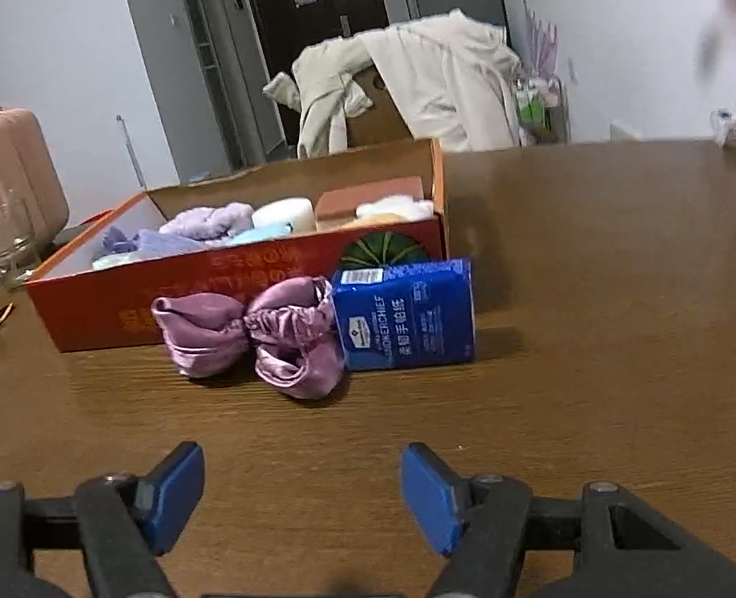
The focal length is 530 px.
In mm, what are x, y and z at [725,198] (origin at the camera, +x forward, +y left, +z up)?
(437, -366, 105)

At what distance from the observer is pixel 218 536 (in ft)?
0.684

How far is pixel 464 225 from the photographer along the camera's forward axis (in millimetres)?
467

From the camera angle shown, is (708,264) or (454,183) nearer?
(708,264)

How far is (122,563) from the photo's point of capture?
6.1 centimetres

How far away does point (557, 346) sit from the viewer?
29.0cm

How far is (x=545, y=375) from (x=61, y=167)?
3336 mm

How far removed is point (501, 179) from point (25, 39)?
3.190 meters

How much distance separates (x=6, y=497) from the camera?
6.9cm

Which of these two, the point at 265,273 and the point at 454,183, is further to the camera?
the point at 454,183

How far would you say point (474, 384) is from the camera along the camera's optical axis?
274mm

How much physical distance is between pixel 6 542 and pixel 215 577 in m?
0.154

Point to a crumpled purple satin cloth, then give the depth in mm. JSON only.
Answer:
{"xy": [249, 331], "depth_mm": 311}

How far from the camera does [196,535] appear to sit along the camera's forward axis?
210 millimetres

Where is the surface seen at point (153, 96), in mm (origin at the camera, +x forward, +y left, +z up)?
(2605, 1161, 1152)

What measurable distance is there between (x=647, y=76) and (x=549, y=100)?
0.862m

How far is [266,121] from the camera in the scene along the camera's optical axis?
4.553m

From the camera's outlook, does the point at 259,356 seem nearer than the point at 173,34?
Yes
